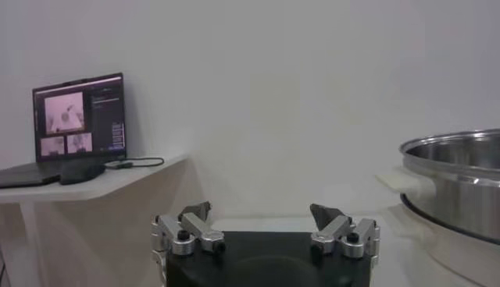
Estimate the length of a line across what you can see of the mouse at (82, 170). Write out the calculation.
Physical size ≈ 8.7 cm
Edge pixels: (60, 175), (105, 167)
Apparent size = √((105 − 60)² + (175 − 167)²) = 46 px
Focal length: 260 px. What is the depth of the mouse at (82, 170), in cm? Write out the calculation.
Depth = focal length × physical size / apparent size = 260 × 8.7 / 46 = 49.2 cm
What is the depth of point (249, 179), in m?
0.707
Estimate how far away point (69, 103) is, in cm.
78.0
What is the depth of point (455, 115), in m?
0.591
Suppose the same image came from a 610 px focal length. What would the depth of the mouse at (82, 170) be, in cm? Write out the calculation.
Depth = focal length × physical size / apparent size = 610 × 8.7 / 46 = 115.4 cm
